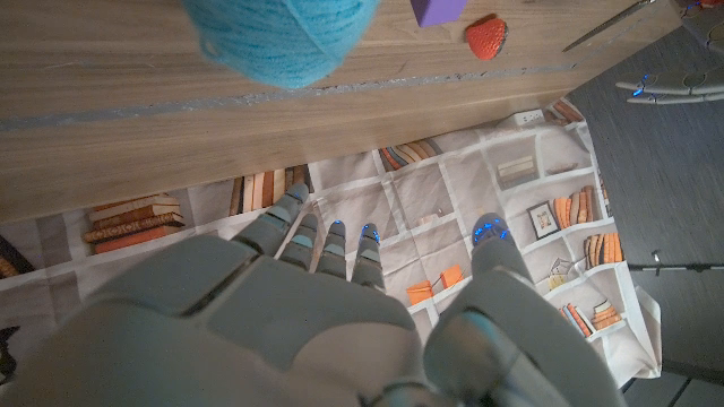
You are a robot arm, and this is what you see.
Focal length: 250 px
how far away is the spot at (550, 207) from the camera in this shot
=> Approximately 77.1 centimeters.
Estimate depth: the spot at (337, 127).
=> Approximately 47.0 centimeters.
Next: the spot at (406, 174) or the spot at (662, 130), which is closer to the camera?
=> The spot at (406, 174).
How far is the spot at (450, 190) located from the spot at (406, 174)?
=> Approximately 13.1 centimeters.
